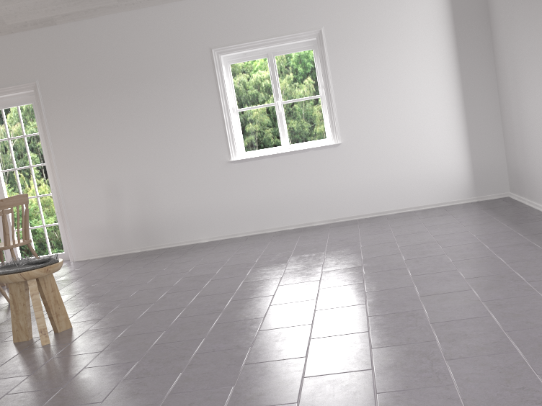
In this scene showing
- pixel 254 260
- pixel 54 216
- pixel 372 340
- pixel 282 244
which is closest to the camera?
pixel 372 340

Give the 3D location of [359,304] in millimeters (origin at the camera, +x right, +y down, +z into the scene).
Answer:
(514, 594, 3694)

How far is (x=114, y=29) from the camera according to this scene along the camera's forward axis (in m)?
7.09

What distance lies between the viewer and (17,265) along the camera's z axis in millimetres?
4226

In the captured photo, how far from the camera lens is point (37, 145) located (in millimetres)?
7579

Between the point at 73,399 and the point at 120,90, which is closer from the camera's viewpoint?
the point at 73,399

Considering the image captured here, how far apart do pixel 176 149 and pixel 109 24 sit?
1.53 m

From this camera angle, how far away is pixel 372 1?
672 centimetres

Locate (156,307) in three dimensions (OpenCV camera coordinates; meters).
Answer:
(-0.81, 0.73, 4.51)

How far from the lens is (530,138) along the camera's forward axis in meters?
5.73

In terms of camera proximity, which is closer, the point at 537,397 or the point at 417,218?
the point at 537,397

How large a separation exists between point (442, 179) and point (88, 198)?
398 cm

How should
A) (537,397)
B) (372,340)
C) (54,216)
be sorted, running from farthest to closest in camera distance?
(54,216), (372,340), (537,397)

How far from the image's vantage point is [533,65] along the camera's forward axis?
5.31 m

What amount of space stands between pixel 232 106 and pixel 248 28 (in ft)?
2.83

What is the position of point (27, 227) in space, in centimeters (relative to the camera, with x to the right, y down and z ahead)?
(-234, 23, 621)

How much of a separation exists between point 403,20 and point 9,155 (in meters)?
4.77

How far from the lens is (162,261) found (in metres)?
6.41

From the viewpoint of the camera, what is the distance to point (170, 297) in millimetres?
4727

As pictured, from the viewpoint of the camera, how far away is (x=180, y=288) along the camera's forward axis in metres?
5.00

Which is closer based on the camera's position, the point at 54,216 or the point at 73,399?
the point at 73,399

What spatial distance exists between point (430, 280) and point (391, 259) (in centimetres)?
78

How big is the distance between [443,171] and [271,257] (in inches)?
92.9
